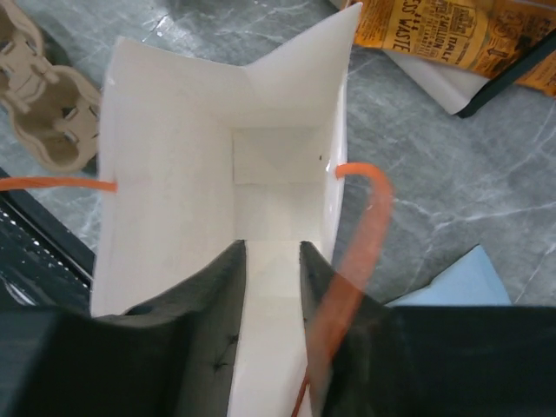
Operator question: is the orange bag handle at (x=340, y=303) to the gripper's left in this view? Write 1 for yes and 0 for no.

0

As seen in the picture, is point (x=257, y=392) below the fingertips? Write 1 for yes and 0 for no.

1

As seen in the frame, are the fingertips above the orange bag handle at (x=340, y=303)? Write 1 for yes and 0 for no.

1

